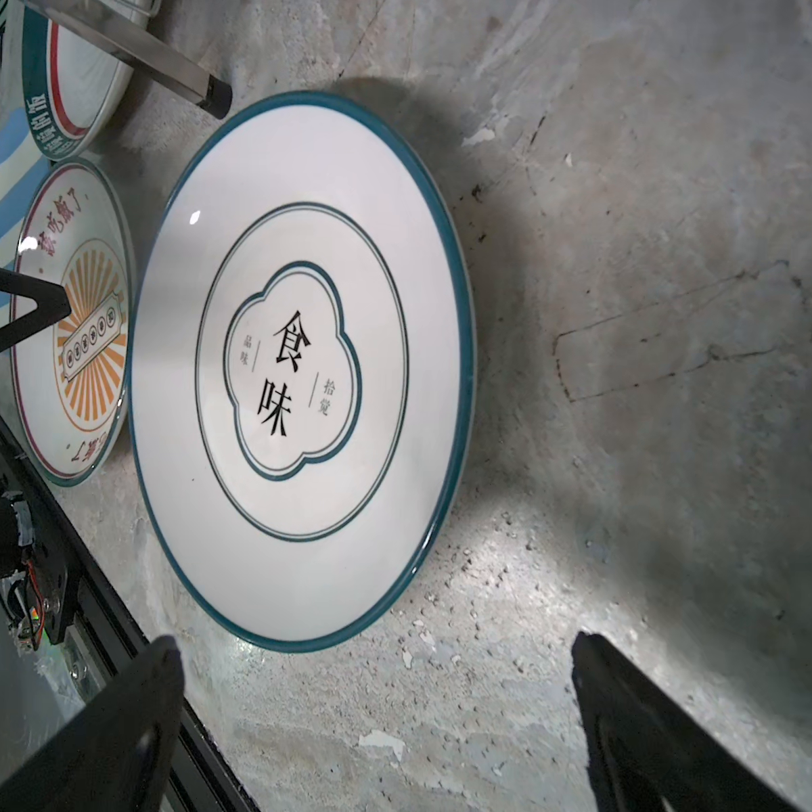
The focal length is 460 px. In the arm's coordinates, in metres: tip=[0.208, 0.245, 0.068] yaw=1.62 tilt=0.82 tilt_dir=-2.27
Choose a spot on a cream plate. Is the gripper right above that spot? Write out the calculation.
Cream plate: at (304, 328)
Spot straight below the gripper: (493, 579)
Offset right in the picture ≈ -0.075 m
Offset up in the picture ≈ 0.083 m
Picture right, in the arm's axes = (cos(yaw), sin(yaw)) = (cos(1.62), sin(1.62)) = (-0.049, 0.999)
Picture up, in the arm's axes = (-sin(yaw), cos(yaw)) = (-0.999, -0.049)
Move = offset right × picture right + offset up × picture up = -0.075 × (-0.049, 0.999) + 0.083 × (-0.999, -0.049) = (-0.079, -0.079) m
Target = tip + move = (0.208, 0.245) + (-0.079, -0.079) = (0.129, 0.166) m
Length of the move = √((-0.079)² + (-0.079)²) = 0.112 m
Lined up (within 0.02 m)? 0.112 ≥ 0.02, so no
